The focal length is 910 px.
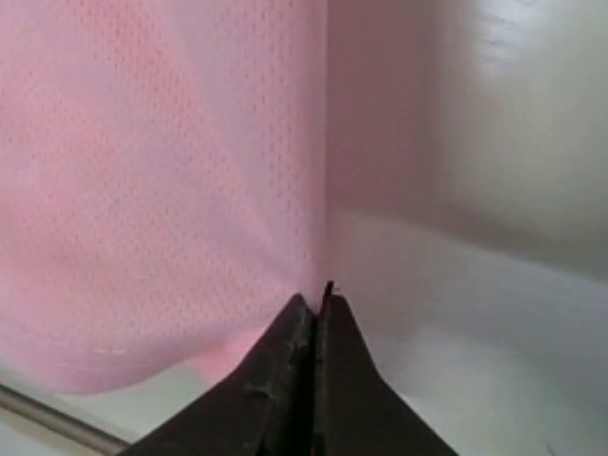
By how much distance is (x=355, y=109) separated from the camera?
153 millimetres

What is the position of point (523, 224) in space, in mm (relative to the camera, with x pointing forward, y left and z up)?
(148, -36, 1)

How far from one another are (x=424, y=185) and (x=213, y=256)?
39 millimetres

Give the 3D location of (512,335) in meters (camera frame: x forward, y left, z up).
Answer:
(0.162, -0.038, -0.019)

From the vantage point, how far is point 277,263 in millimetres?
152

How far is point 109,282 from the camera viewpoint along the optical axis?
0.175m

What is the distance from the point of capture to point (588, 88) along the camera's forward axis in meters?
0.130

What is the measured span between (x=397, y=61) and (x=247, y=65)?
0.081ft

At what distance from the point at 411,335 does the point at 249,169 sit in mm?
51

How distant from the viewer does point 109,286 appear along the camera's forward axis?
17.5cm

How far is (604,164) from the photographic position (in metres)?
0.135

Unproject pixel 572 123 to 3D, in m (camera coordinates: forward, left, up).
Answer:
(0.134, -0.041, 0.016)

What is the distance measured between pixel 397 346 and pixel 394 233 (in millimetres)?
27

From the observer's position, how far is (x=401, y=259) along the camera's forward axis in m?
0.165

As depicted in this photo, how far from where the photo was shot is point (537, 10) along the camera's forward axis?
128mm

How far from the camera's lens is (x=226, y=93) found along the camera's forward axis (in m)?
0.141
